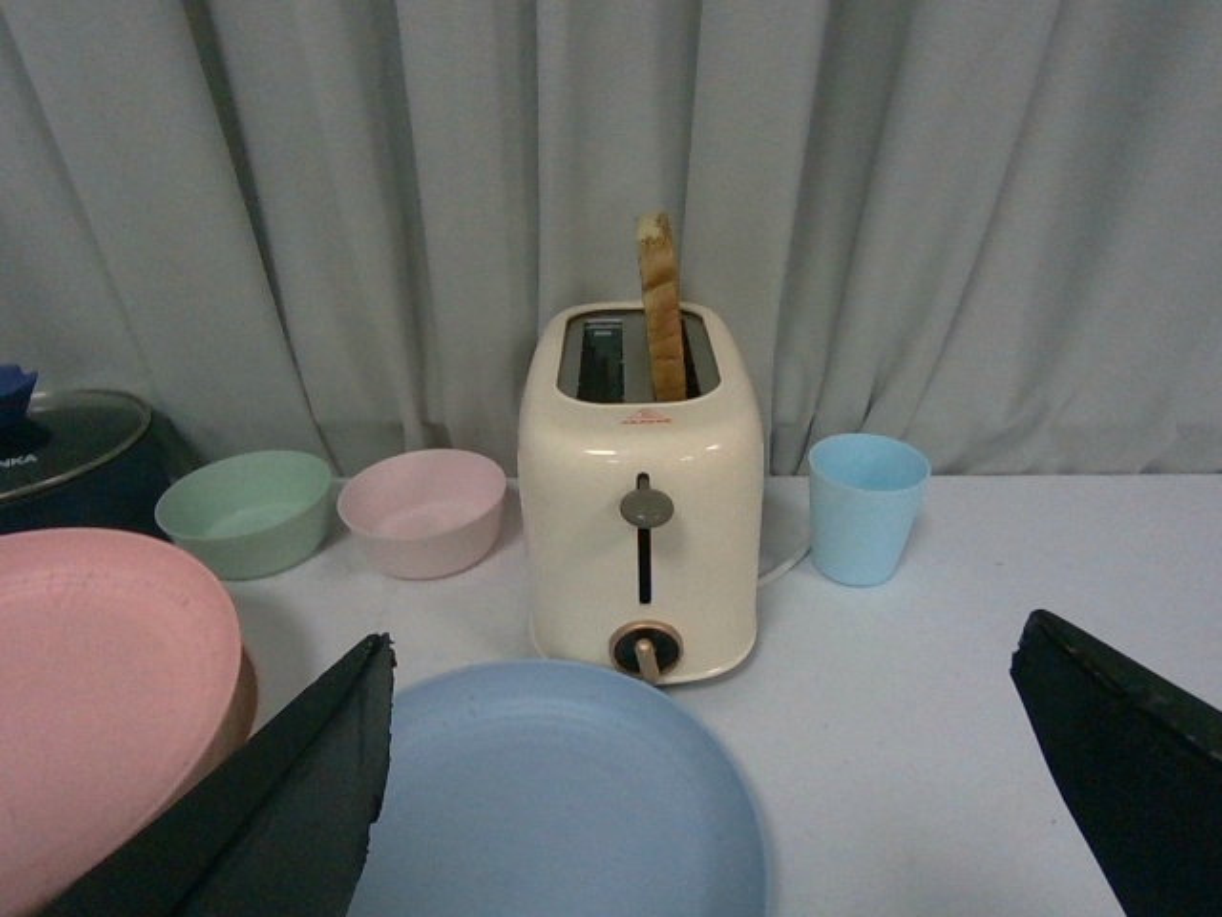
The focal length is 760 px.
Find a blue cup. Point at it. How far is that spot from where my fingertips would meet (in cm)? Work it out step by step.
Where the fingertips would meet: at (671, 638), depth ~ 10.0 cm
Blue cup: at (865, 505), depth ~ 47.0 cm
Forward = object depth - fingertip depth = 47.0 - 10.0 = 37.0 cm
Right of the fingertips ~ 14.9 cm
Down from the fingertips ~ 0.1 cm
Total distance = sqrt(forward**2 + right**2 + down**2) = sqrt(37.0**2 + 14.9**2 + 0.1**2) = 39.9 cm
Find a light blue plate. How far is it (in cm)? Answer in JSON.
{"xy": [554, 793], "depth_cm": 37.0}
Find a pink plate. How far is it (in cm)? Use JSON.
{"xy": [96, 688], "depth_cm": 43.2}
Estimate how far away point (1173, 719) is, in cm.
7.6
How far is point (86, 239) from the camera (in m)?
0.52
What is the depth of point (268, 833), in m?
0.07
